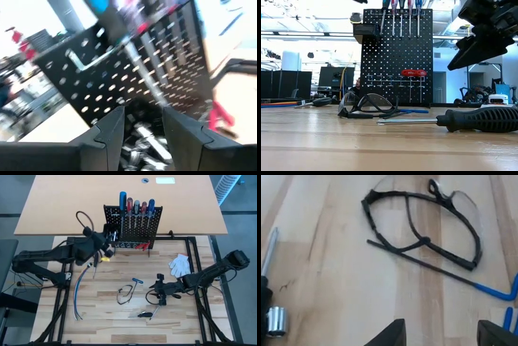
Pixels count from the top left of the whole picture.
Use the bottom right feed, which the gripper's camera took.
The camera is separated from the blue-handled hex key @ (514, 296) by twenty-three centimetres.
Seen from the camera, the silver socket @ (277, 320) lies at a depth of nineteen centimetres.
